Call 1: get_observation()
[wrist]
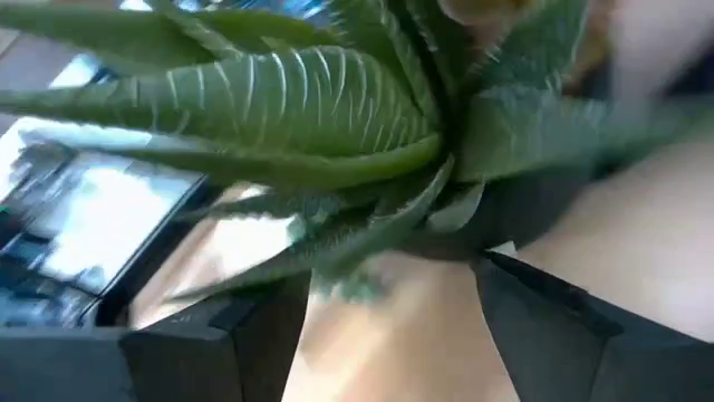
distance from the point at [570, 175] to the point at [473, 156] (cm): 3.7
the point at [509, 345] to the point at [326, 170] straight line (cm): 6.0
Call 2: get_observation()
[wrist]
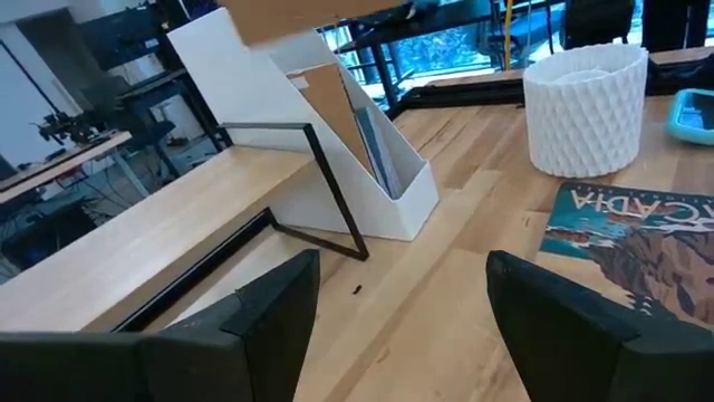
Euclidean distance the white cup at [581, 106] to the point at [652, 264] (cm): 18.0
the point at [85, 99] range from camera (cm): 310.5
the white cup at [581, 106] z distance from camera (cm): 39.0
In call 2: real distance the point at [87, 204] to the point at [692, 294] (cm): 353.6
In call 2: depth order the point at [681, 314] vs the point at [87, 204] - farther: point at [87, 204]
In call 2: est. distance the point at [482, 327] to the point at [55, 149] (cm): 385.2
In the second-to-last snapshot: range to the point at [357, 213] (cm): 9.7
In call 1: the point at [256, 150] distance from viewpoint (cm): 7.4
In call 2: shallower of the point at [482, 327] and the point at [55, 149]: point at [482, 327]
